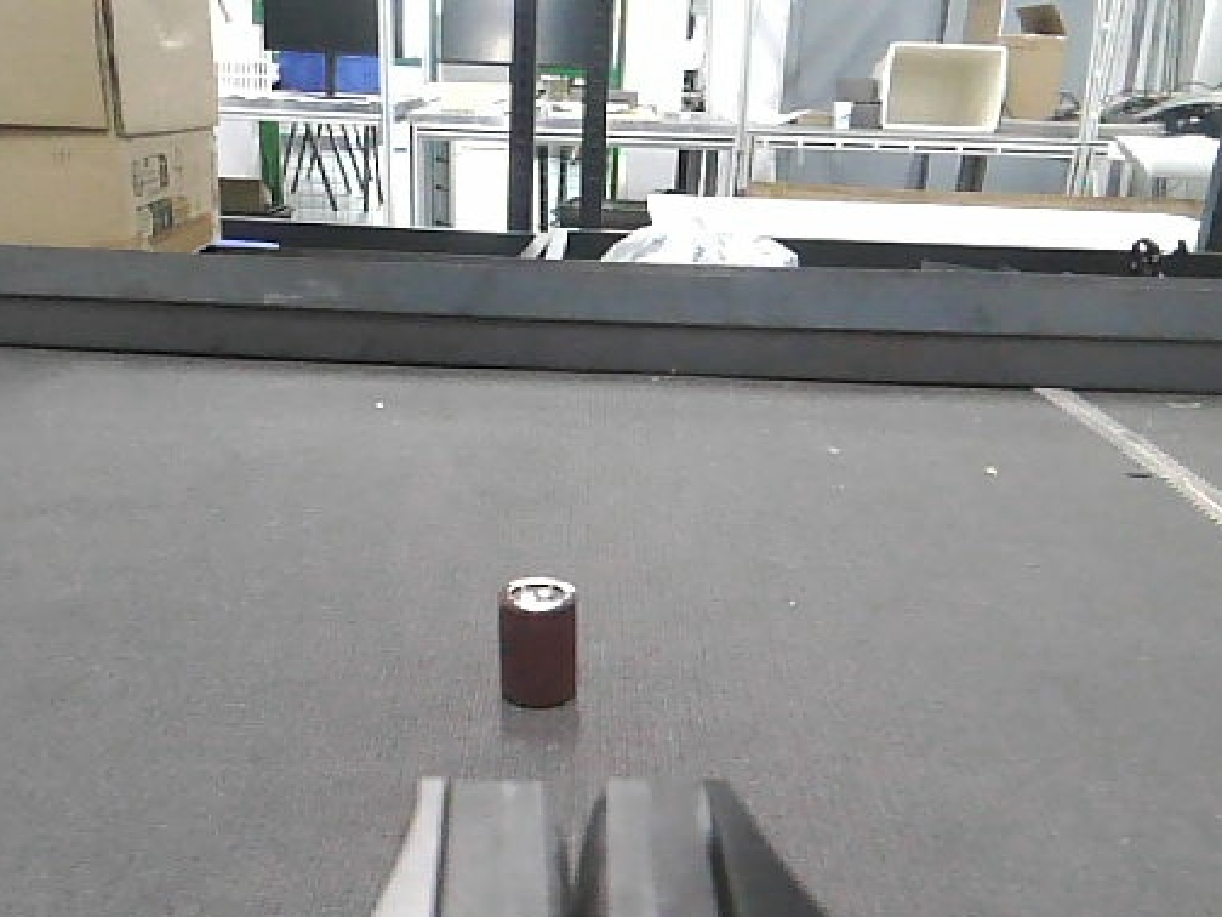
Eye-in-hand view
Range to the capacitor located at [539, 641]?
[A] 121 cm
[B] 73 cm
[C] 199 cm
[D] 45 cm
[D] 45 cm
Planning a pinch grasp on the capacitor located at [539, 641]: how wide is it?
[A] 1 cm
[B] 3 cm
[B] 3 cm
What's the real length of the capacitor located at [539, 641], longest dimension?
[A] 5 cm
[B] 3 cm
[A] 5 cm
